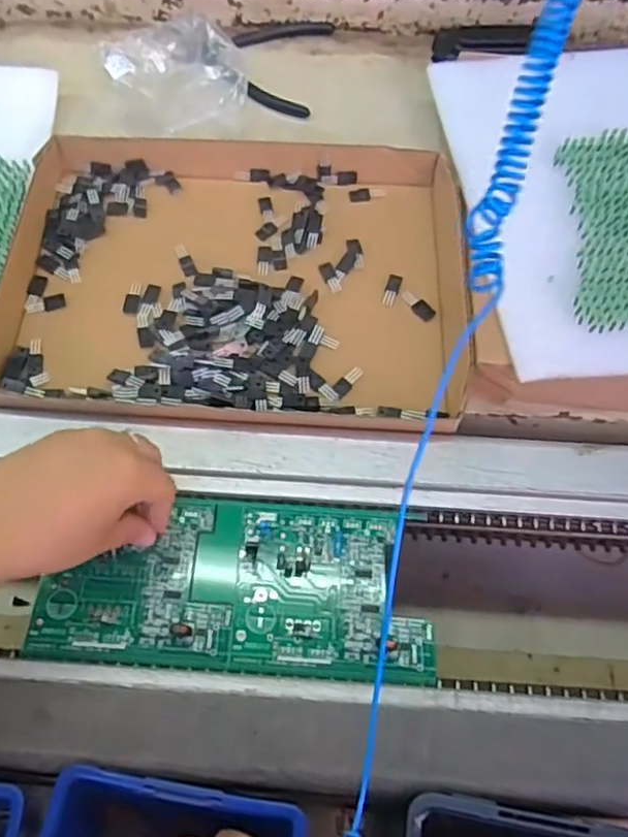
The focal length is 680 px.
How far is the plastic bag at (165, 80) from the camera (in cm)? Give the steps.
Edge pixels: (117, 86), (238, 49)
Real span ~ 10.5 cm
Span in pixels = sqrt((238 - 117)**2 + (86 - 49)**2) = 127 px
Distance from the camera = focal length * real span / span in pixels = 680 * 10.5 / 127 = 56.2 cm
